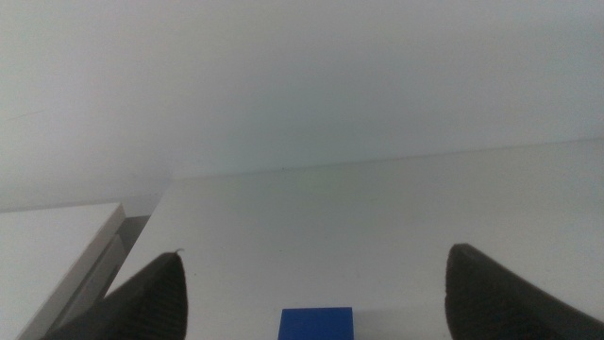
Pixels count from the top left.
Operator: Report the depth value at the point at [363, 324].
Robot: 36.1 centimeters
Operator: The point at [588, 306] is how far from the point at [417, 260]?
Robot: 14.4 centimeters
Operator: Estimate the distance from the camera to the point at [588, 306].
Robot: 35.0 centimeters
